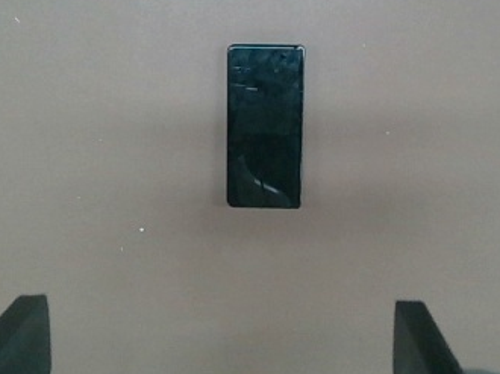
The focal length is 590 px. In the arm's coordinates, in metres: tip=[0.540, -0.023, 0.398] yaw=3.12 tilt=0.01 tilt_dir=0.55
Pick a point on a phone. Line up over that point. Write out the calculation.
Phone: at (264, 71)
Where the gripper would land: (254, 113)
Gap right in the image ~ 0.010 m
Gap up in the image ~ 0.039 m
Image right, in the arm's axes = (cos(yaw), sin(yaw)) = (cos(3.12), sin(3.12)) = (-1.000, 0.022)
Image up, in the arm's axes = (-sin(yaw), cos(yaw)) = (-0.022, -1.000)
Move = gap right * image right + gap up * image up = 0.010 * (-1.000, 0.022) + 0.039 * (-0.022, -1.000) = (-0.011, -0.039) m
Target = tip + move = (0.540, -0.023) + (-0.011, -0.039) = (0.529, -0.062) m
Distance to move = sqrt((-0.011)**2 + (-0.039)**2) = 0.041 m
Already lined up (within 0.02 m)? 0.041 >= 0.02, so no
